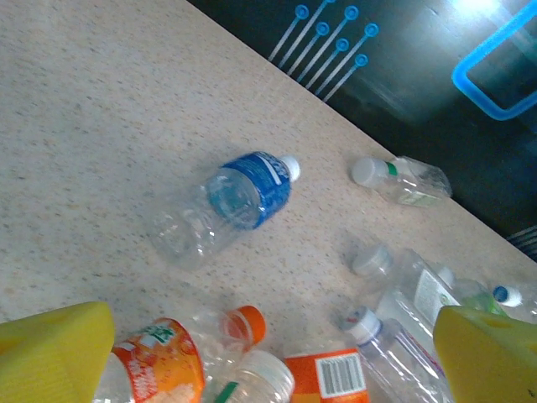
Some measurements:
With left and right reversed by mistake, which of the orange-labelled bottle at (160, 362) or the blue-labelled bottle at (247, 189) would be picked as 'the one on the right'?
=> the orange-labelled bottle
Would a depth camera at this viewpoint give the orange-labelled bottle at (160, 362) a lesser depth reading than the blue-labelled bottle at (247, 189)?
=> yes
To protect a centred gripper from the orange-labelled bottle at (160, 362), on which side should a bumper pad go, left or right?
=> left
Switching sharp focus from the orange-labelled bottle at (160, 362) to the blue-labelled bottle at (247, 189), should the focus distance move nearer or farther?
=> farther
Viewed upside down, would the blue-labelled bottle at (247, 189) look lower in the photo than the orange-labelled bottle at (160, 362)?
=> yes
